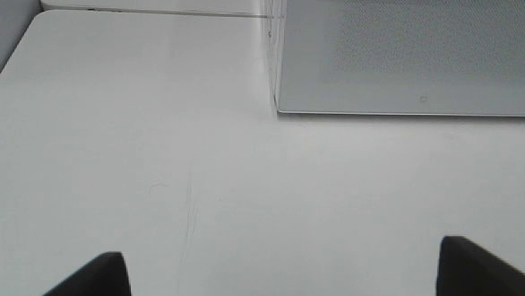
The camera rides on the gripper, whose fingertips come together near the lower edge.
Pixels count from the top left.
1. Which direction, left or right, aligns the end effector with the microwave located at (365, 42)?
Right
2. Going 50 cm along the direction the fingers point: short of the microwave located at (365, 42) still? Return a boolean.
False
